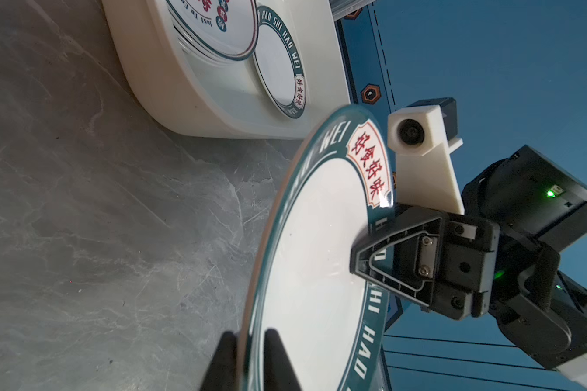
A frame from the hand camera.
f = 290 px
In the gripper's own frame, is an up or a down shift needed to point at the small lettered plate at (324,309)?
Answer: Down.
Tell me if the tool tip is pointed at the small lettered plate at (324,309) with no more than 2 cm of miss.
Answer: No.
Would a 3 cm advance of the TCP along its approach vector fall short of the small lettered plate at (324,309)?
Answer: Yes.
